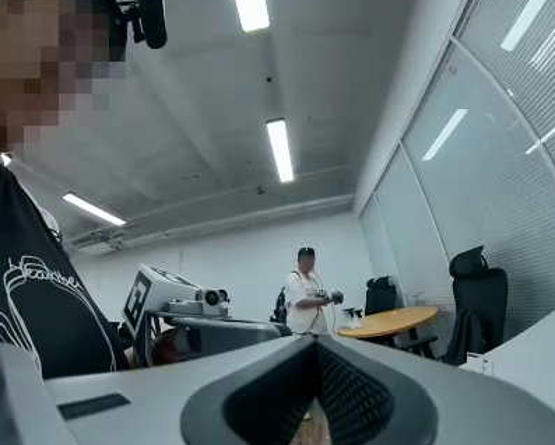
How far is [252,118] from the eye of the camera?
10.340 feet

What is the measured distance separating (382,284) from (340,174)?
2.288 metres

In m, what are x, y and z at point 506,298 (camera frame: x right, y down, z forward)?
(1.092, 0.369, 0.615)

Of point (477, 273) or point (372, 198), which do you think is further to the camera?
point (372, 198)

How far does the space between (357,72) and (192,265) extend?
14.704 ft

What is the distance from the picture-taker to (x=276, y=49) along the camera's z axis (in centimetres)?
203.0

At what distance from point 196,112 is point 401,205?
306.4cm

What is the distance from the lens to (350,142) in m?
3.489

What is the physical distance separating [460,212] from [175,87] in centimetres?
345.3

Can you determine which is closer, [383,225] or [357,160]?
[383,225]

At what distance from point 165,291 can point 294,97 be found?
3.073 meters

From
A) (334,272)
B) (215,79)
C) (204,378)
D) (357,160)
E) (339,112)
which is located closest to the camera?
(204,378)

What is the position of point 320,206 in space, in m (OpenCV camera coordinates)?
(0.828, -0.318, 4.021)

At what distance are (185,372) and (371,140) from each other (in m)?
3.001

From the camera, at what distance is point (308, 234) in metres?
4.135

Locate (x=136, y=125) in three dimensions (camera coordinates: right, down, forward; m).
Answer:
(-2.198, -1.467, 2.922)

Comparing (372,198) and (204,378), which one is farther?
(372,198)

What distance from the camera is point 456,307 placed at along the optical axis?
1035mm

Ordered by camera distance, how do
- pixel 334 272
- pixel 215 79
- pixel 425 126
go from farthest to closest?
1. pixel 334 272
2. pixel 215 79
3. pixel 425 126

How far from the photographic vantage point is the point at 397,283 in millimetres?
2521

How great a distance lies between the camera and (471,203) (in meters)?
1.069

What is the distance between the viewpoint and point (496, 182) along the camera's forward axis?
32.42 inches

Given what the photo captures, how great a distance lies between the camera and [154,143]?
3.315 meters
